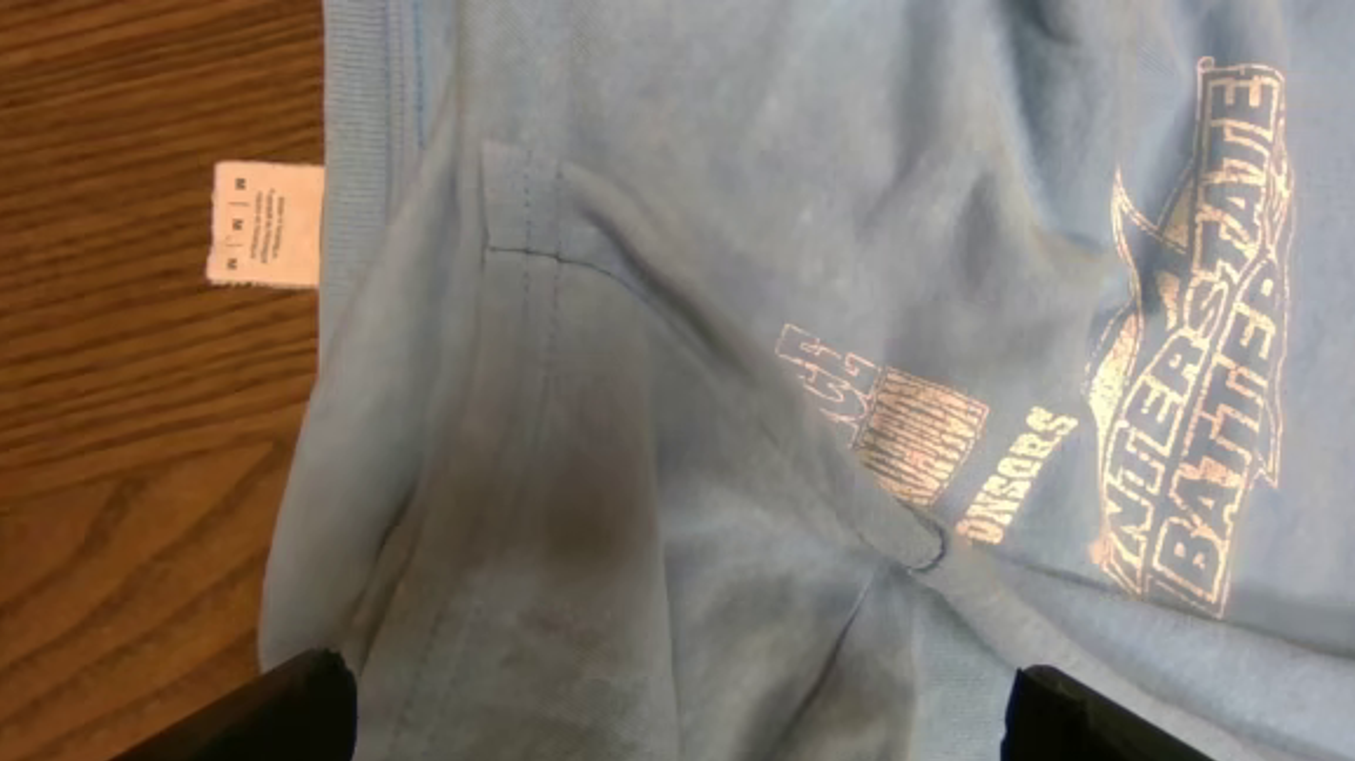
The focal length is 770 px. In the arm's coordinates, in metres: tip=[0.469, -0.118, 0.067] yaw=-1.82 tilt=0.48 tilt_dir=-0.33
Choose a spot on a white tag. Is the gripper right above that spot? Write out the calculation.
White tag: at (266, 198)
Going straight down, the gripper lands at: (668, 591)
Offset right in the image: about -0.088 m
Offset up in the image: about 0.083 m
Image right, in the arm's axes = (cos(yaw), sin(yaw)) = (cos(-1.82), sin(-1.82)) = (-0.247, -0.969)
Image up, in the arm's axes = (-sin(yaw), cos(yaw)) = (0.969, -0.247)
Move = offset right * image right + offset up * image up = -0.088 * (-0.247, -0.969) + 0.083 * (0.969, -0.247) = (0.102, 0.065) m
Target = tip + move = (0.469, -0.118) + (0.102, 0.065) = (0.571, -0.053) m
Distance to move = sqrt(0.102^2 + 0.065^2) = 0.121 m
Lined up (within 0.02 m)? 0.121 >= 0.02, so no
